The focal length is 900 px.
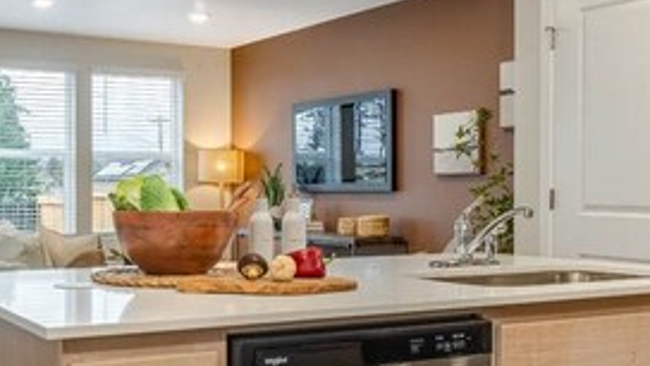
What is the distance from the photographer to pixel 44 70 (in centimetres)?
738

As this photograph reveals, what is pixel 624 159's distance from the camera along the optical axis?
397cm

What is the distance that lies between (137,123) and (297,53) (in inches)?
64.1

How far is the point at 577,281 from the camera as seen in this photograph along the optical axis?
2807 mm

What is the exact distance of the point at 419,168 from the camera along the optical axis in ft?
20.9

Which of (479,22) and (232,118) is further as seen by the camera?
(232,118)

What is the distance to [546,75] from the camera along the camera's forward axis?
14.1 ft

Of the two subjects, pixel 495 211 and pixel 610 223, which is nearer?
pixel 610 223

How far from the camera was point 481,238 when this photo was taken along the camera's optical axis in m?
2.87

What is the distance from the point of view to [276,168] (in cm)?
776

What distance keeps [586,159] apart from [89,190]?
15.5ft

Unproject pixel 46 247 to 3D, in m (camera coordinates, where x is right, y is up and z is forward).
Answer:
(-1.46, -0.34, 4.58)

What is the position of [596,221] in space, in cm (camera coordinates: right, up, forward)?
(114, -16, 409)

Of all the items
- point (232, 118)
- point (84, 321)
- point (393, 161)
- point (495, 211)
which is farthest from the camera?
point (232, 118)

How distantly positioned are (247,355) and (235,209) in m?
0.64

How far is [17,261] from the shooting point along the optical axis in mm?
4553

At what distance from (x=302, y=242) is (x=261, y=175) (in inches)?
207

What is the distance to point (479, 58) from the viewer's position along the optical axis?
5829 mm

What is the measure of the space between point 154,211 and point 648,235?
241 centimetres

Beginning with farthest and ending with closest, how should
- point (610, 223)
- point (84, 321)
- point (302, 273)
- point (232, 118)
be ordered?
point (232, 118), point (610, 223), point (302, 273), point (84, 321)

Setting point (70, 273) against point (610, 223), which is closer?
point (70, 273)

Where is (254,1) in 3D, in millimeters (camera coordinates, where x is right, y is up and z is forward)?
(-499, 1278, 6248)

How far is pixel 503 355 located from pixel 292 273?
51 centimetres
